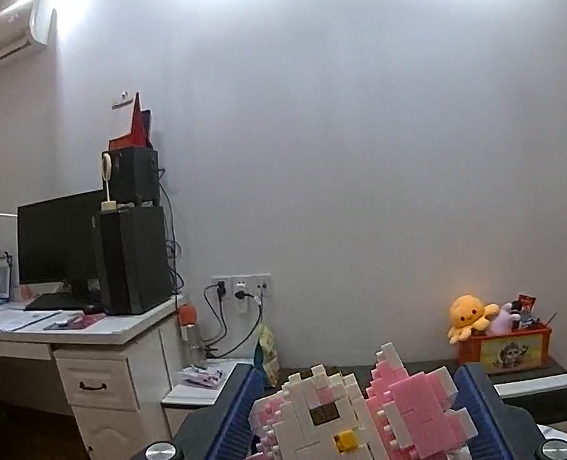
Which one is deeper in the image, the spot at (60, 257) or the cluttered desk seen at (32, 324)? spot at (60, 257)
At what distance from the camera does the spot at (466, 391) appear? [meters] 0.09
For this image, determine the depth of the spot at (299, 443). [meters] 0.07
